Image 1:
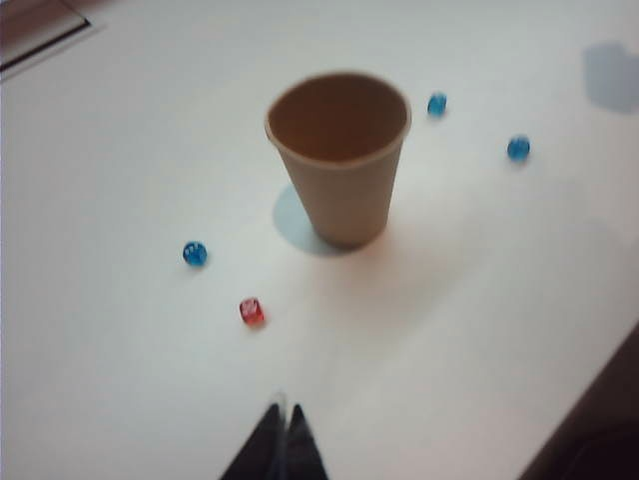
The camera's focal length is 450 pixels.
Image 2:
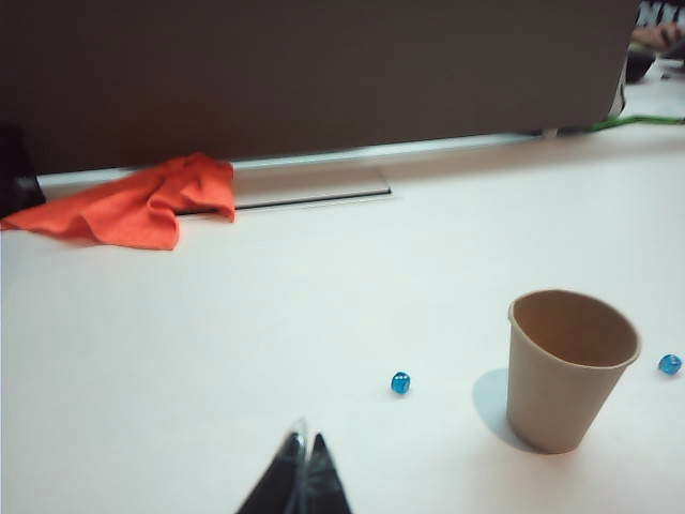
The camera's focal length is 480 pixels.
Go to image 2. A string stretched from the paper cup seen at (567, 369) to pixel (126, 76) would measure 62 centimetres.
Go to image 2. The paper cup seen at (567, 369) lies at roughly 28 centimetres from the camera.
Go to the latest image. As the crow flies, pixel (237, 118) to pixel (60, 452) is 48 centimetres.
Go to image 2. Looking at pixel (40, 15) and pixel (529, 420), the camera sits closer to pixel (529, 420).
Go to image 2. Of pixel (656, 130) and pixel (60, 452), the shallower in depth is pixel (60, 452).
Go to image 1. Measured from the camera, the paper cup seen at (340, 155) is 29 centimetres away.
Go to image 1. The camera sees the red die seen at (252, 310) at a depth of 27 centimetres.
